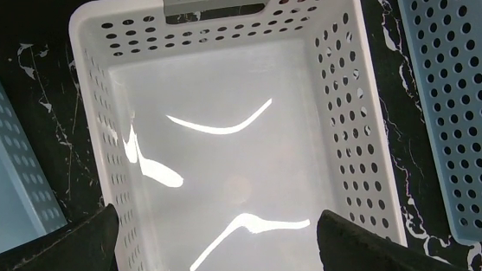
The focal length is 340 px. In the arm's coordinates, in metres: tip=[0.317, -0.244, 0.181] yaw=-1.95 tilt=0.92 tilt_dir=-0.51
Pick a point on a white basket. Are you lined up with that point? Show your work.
White basket: at (232, 123)
Spot straight below the gripper: (189, 203)
Offset right in the image ~ 0.039 m
Offset up in the image ~ 0.074 m
Image right, in the arm's axes = (cos(yaw), sin(yaw)) = (cos(-1.95), sin(-1.95)) = (-0.370, -0.929)
Image up, in the arm's axes = (-sin(yaw), cos(yaw)) = (0.929, -0.370)
Move = offset right * image right + offset up * image up = 0.039 * (-0.370, -0.929) + 0.074 * (0.929, -0.370) = (0.054, -0.064) m
Goal = tip + move = (0.317, -0.244) + (0.054, -0.064) = (0.371, -0.308) m
Length of the move = sqrt(0.054**2 + (-0.064)**2) = 0.084 m
Lined up (within 0.02 m)? 0.084 >= 0.02, so no
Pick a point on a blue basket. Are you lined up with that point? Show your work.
Blue basket: at (449, 3)
Spot straight below the gripper: (189, 203)
Offset right in the image ~ 0.224 m
Offset up in the image ~ 0.176 m
Image right, in the arm's axes = (cos(yaw), sin(yaw)) = (cos(-1.95), sin(-1.95)) = (-0.370, -0.929)
Image up, in the arm's axes = (-sin(yaw), cos(yaw)) = (0.929, -0.370)
Move = offset right * image right + offset up * image up = 0.224 * (-0.370, -0.929) + 0.176 * (0.929, -0.370) = (0.081, -0.273) m
Goal = tip + move = (0.317, -0.244) + (0.081, -0.273) = (0.398, -0.517) m
Length of the move = sqrt(0.081**2 + (-0.273)**2) = 0.285 m
Lined up (within 0.02 m)? 0.285 >= 0.02, so no
